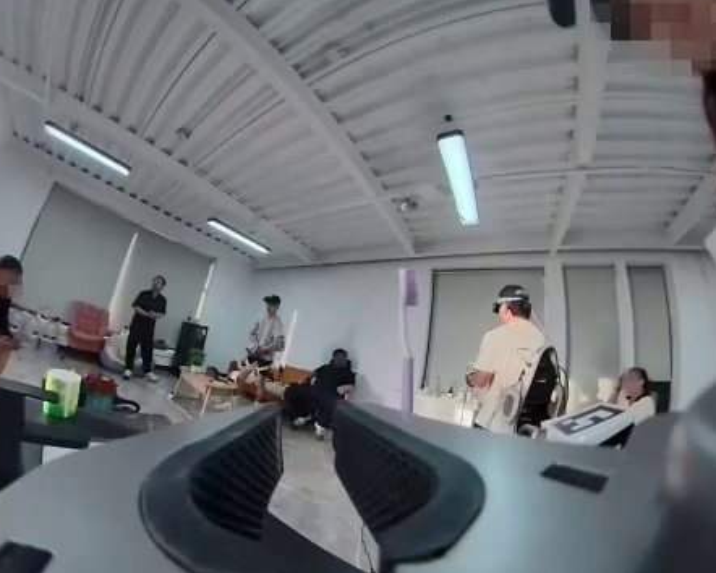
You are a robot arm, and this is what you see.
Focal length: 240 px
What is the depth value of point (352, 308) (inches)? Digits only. 163.7
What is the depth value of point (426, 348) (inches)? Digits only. 139.1
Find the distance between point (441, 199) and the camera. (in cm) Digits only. 277.2
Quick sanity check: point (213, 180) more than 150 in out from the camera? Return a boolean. false
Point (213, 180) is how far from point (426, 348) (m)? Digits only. 3.801
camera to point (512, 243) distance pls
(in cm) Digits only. 324.7
